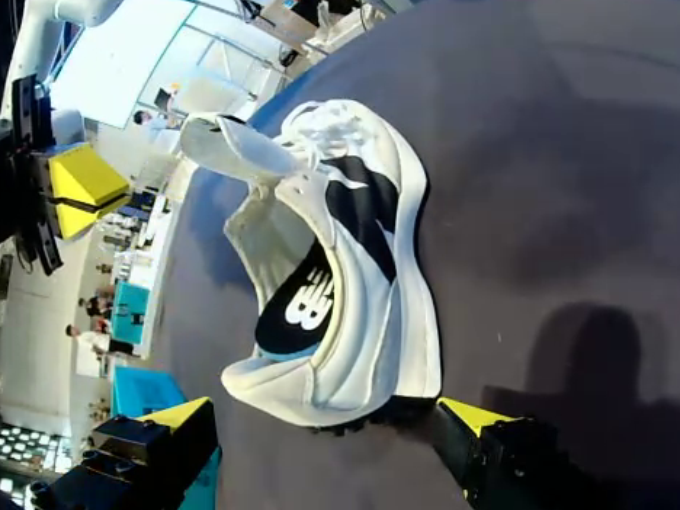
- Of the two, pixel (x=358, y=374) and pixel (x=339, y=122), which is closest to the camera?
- That would be pixel (x=358, y=374).
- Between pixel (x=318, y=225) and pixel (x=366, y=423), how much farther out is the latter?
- About 4.7 centimetres further away.
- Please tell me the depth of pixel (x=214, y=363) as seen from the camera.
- About 42.0 centimetres from the camera.
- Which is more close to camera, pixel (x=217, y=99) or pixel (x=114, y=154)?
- Pixel (x=217, y=99) is closer to the camera.
